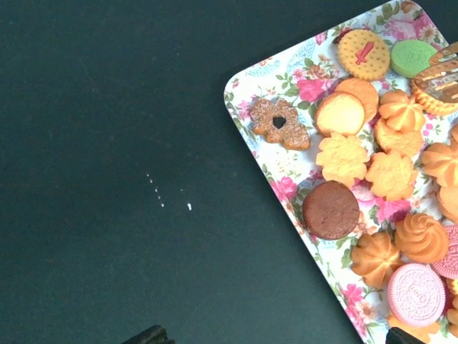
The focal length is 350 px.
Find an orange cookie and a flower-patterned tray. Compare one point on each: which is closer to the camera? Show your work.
Orange cookie: pixel (341, 157), depth: about 28.2 cm
Flower-patterned tray: pixel (296, 76), depth: about 31.2 cm
Depths: 28.2 < 31.2
Answer: orange cookie
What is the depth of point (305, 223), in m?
0.267
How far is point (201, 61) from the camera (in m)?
0.306
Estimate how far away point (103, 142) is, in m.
0.278
